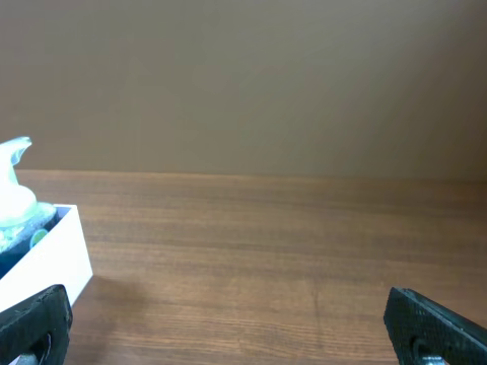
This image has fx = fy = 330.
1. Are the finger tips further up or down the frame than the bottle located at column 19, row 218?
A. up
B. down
B
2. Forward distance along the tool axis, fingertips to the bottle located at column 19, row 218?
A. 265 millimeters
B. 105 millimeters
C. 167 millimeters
C
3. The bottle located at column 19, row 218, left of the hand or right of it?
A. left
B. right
A
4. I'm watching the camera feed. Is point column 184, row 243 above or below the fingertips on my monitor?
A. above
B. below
A
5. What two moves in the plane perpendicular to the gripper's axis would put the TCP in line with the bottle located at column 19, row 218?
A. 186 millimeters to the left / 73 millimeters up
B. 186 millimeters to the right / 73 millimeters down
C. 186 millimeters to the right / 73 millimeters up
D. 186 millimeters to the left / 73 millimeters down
D
